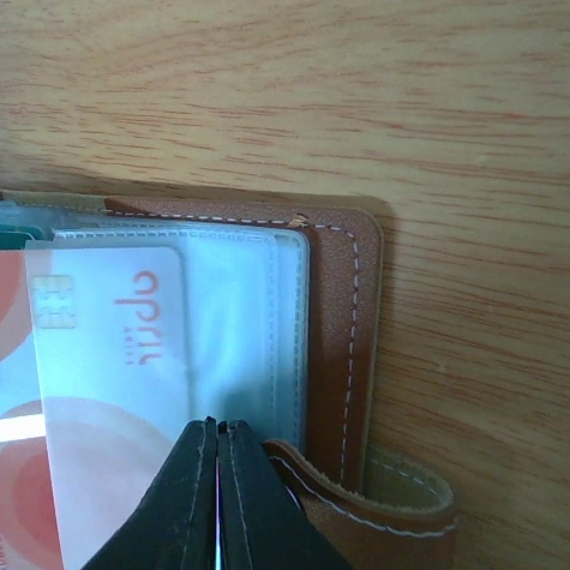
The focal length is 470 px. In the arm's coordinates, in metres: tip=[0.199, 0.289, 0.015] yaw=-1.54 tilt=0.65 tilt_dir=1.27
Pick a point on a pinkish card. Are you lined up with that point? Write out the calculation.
Pinkish card: at (111, 354)
Going straight down, the gripper lands at: (238, 429)
Error right in the image: about -0.019 m
Error up in the image: about 0.019 m
Image right, in the arm's axes = (cos(yaw), sin(yaw)) = (cos(-1.54), sin(-1.54)) = (0.031, -1.000)
Image up, in the arm's axes = (-sin(yaw), cos(yaw)) = (1.000, 0.031)
Move = error right * image right + error up * image up = -0.019 * (0.031, -1.000) + 0.019 * (1.000, 0.031) = (0.018, 0.020) m
Goal = tip + move = (0.199, 0.289) + (0.018, 0.020) = (0.217, 0.309) m
Distance to move = sqrt(0.018^2 + 0.020^2) = 0.027 m
Lined up (within 0.02 m)? 0.027 >= 0.02, so no
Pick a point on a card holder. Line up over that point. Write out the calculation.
Card holder: at (333, 318)
Going straight down, the gripper lands at: (238, 429)
Error right in the image: about 0.020 m
Error up in the image: about 0.029 m
Image right, in the arm's axes = (cos(yaw), sin(yaw)) = (cos(-1.54), sin(-1.54)) = (0.031, -1.000)
Image up, in the arm's axes = (-sin(yaw), cos(yaw)) = (1.000, 0.031)
Move = error right * image right + error up * image up = 0.020 * (0.031, -1.000) + 0.029 * (1.000, 0.031) = (0.030, -0.019) m
Goal = tip + move = (0.199, 0.289) + (0.030, -0.019) = (0.229, 0.270) m
Distance to move = sqrt(0.030^2 + (-0.019)^2) = 0.036 m
Lined up already (within 0.02 m)? 0.036 >= 0.02, so no
